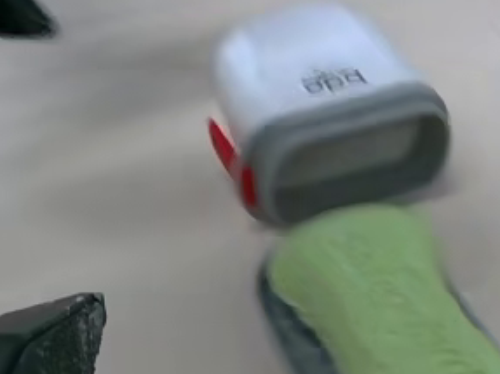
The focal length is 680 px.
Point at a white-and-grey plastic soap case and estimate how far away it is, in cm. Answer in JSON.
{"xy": [337, 124], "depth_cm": 20.7}
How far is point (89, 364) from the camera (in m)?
0.098
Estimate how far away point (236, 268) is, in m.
0.219
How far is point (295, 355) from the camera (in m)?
0.191
